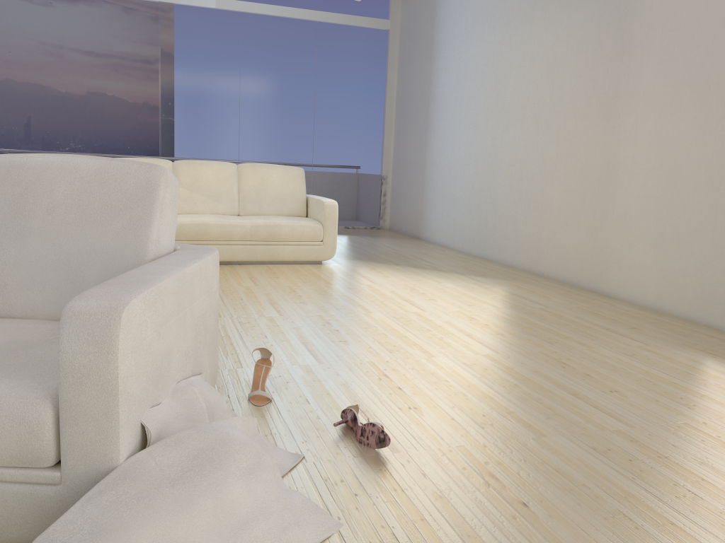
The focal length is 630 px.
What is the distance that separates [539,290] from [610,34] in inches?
77.6

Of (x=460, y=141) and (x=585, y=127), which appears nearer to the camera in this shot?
(x=585, y=127)

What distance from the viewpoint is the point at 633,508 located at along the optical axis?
1674mm

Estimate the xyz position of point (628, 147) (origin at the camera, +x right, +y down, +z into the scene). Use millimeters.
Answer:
(1898, -887, 4483)

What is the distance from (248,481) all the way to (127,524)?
0.29 meters

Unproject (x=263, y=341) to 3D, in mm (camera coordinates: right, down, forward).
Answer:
(-482, 344, 3066)

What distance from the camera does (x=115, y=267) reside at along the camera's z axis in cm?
180

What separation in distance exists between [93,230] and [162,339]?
0.52 meters

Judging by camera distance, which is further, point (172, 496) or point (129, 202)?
point (129, 202)

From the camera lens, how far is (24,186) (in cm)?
185

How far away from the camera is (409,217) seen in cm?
830

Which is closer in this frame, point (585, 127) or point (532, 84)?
point (585, 127)

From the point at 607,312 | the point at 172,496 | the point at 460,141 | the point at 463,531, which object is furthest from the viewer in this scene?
the point at 460,141

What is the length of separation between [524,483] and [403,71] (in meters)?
7.44

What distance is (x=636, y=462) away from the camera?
6.38ft

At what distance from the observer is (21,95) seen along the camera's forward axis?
1168 cm

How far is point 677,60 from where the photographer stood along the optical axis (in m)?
4.06

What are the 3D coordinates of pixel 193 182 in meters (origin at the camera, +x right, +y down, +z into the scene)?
(-1.52, -0.80, 5.66)

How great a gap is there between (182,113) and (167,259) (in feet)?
22.0

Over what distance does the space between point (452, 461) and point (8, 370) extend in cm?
122

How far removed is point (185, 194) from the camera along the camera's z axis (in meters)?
5.62

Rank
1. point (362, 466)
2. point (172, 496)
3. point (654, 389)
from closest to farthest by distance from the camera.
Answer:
point (172, 496)
point (362, 466)
point (654, 389)

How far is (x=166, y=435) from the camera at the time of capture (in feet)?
4.75
